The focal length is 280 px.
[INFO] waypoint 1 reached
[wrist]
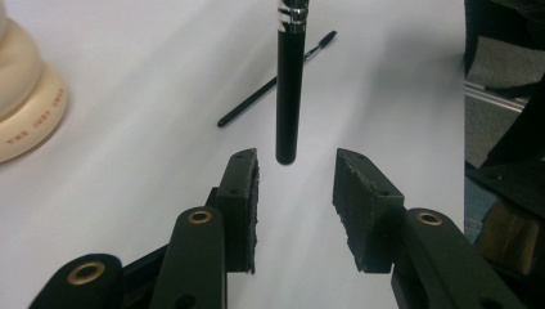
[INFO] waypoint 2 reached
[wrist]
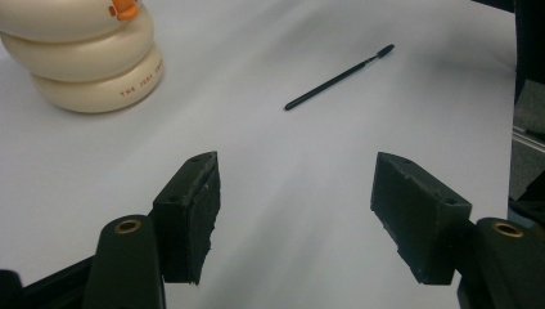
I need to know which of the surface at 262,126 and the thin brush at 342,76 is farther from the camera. thin brush at 342,76
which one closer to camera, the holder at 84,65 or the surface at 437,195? surface at 437,195
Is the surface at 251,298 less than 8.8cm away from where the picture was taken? No.
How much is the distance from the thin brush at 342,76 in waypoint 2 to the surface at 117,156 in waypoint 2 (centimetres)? 22.4
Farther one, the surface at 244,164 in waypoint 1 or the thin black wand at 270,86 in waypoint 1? thin black wand at 270,86 in waypoint 1
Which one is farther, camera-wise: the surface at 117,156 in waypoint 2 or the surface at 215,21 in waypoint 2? surface at 215,21 in waypoint 2
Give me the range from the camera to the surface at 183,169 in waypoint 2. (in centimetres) 8.7
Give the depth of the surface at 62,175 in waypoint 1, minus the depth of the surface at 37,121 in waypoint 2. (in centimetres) -3.0
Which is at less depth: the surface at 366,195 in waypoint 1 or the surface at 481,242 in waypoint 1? surface at 366,195 in waypoint 1
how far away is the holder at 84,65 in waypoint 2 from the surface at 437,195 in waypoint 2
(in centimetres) 22.6
